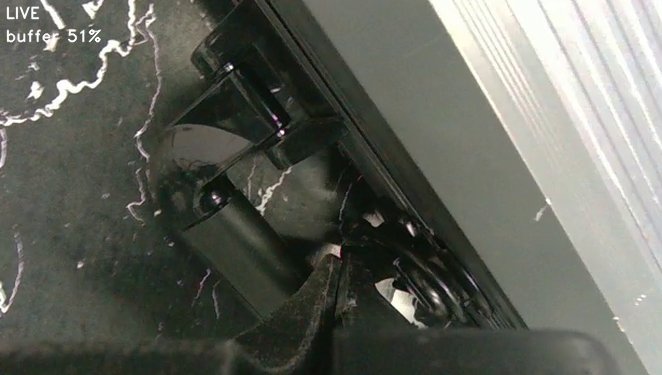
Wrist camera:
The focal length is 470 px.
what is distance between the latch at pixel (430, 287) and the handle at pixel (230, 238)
A straight line from the latch at pixel (430, 287) to the handle at pixel (230, 238) would be 0.060 m long.
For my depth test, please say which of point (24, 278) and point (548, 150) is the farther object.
Comparing how far point (24, 278) and point (548, 150) are from the camera, the farther is point (24, 278).
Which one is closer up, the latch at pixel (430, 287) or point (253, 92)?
Of the latch at pixel (430, 287) and point (253, 92), the lower depth value goes to point (253, 92).
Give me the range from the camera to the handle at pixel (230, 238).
Relative to the camera, the handle at pixel (230, 238) sits at a depth of 0.139 m.
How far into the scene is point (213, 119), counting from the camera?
Relative to the camera, point (213, 119) sits at a depth of 0.118 m.
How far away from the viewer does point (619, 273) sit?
The distance between the camera and point (619, 273) comes out to 0.074 m.
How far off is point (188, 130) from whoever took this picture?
The range from the camera to point (188, 130) is 0.124 m.
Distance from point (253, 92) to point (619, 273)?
The estimated distance from point (253, 92) to point (619, 273) is 0.082 m.
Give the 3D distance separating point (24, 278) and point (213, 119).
The estimated distance from point (213, 119) to point (24, 278) is 0.088 m.
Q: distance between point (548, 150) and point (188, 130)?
The Euclidean distance from point (548, 150) to point (188, 130) measures 0.090 m.
